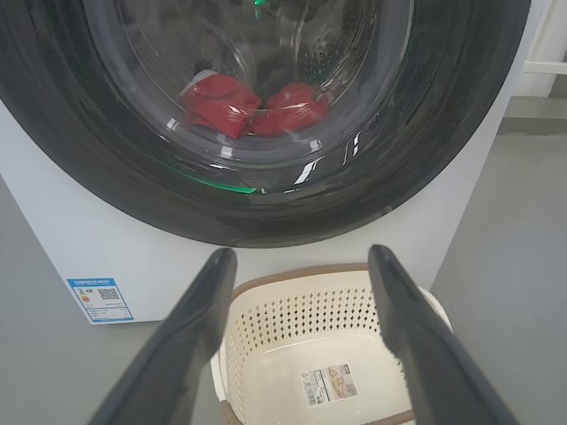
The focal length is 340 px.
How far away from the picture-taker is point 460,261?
0.73 metres

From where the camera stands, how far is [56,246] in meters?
0.47

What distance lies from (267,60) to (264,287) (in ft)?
1.03

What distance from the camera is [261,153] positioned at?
0.44m

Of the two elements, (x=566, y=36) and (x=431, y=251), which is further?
(x=566, y=36)

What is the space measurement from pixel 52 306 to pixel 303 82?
607 mm

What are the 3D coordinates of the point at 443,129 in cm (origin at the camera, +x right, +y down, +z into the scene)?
(16.9, -8.7, 35.1)

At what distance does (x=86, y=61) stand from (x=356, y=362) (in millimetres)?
542

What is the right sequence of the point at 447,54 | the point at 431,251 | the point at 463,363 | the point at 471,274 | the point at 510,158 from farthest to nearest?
1. the point at 510,158
2. the point at 471,274
3. the point at 431,251
4. the point at 447,54
5. the point at 463,363

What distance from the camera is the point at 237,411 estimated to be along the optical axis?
1.418ft

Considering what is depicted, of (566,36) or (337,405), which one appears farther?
(566,36)

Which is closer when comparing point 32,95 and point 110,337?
point 32,95

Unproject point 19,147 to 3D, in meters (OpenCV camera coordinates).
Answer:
(-0.291, -0.072, 0.387)

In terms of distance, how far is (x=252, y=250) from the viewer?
49.8 centimetres

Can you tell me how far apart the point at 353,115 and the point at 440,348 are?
375 mm

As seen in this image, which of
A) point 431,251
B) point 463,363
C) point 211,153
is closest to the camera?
point 463,363

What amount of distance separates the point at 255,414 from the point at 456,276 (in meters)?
0.49

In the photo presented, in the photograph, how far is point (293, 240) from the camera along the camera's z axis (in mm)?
437

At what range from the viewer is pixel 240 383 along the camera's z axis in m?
0.51

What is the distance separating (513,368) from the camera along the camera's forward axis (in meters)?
0.53

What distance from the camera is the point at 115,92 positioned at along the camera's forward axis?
1.200ft

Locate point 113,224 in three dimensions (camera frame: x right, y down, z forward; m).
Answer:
(-0.222, 0.017, 0.457)

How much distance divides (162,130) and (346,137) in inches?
8.40
